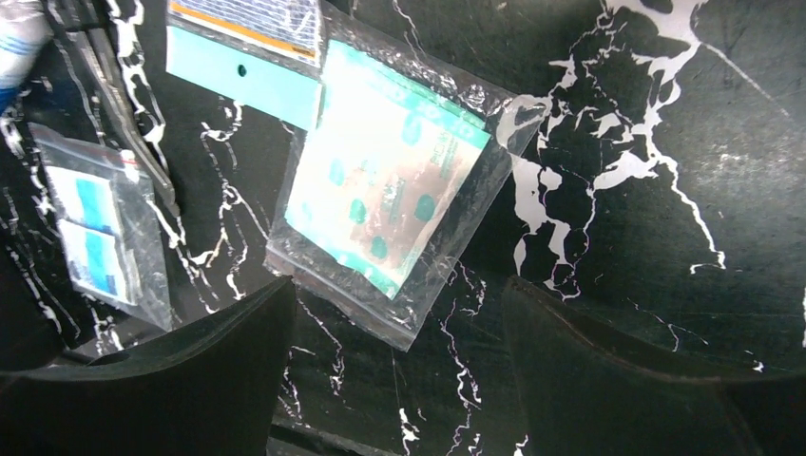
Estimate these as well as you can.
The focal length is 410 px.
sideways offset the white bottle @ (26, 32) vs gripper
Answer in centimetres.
Left: 17.9 centimetres
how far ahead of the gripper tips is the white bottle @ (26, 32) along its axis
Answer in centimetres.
Around 12.2 centimetres
